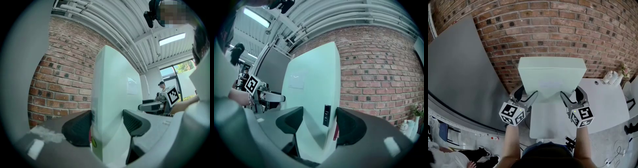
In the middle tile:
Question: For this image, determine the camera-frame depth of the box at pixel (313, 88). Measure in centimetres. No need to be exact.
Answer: Depth: 9 cm.

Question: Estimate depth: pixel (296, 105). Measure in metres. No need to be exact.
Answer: That's 0.10 m.

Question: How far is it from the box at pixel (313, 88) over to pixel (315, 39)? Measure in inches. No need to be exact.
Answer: Best guess: 54 in.

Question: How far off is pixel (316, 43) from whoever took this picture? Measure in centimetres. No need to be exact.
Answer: 87 cm.

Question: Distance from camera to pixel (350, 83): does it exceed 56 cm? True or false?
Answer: False

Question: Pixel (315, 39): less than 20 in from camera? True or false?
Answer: False

